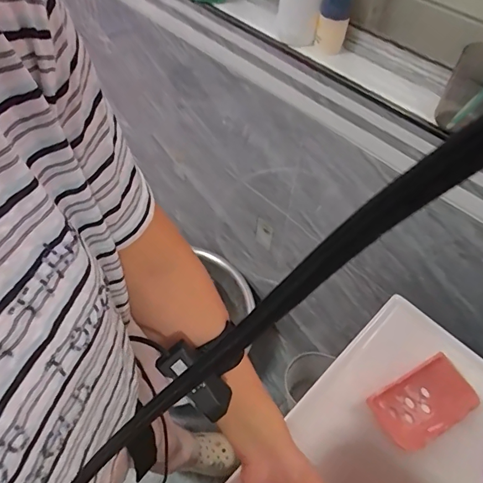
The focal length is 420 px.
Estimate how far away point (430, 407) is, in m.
0.515
